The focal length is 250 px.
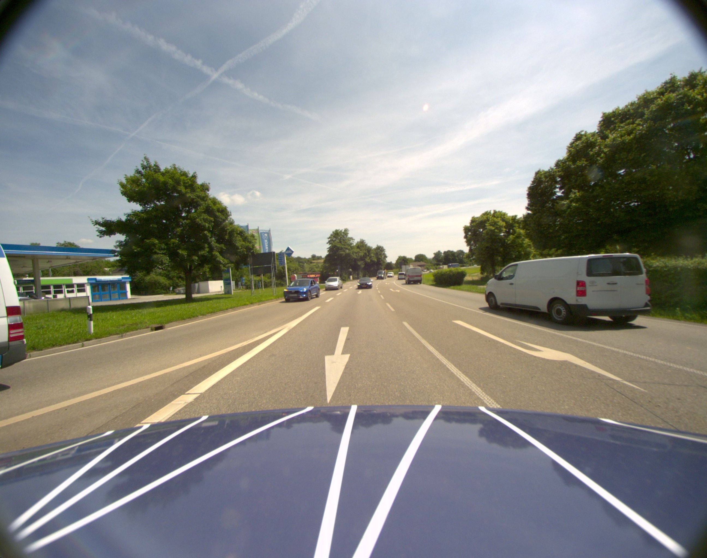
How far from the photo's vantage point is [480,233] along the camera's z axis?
30.2 metres

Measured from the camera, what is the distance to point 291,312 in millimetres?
13322

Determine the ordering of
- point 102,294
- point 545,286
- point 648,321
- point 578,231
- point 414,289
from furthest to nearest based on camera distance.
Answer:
point 102,294 → point 414,289 → point 578,231 → point 545,286 → point 648,321

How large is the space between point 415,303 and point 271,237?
31.6m

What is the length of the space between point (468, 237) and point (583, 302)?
29.2 m

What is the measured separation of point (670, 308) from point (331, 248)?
63.6 meters

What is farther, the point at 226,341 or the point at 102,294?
the point at 102,294

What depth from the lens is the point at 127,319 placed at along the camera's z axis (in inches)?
471

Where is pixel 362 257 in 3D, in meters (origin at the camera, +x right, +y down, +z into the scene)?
(2.29, -7.90, 79.36)

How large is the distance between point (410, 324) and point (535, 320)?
4163 millimetres

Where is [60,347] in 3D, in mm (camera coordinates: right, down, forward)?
(-8536, 1900, 7202)

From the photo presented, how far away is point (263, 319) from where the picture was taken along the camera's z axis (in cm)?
1135

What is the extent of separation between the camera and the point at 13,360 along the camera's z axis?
13.4 feet

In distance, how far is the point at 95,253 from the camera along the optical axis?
22.4m

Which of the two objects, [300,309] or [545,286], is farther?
[300,309]

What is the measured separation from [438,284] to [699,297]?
2483 cm

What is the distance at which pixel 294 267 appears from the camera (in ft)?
194

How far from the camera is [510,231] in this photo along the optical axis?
96.8ft

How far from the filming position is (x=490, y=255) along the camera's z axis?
1177 inches

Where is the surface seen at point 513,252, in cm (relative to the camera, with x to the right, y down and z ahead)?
(1745, -317, 2735)

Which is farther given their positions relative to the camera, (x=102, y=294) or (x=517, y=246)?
(x=102, y=294)

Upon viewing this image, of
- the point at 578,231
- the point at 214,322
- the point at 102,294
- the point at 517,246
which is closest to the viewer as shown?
the point at 214,322

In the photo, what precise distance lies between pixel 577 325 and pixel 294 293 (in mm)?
15254
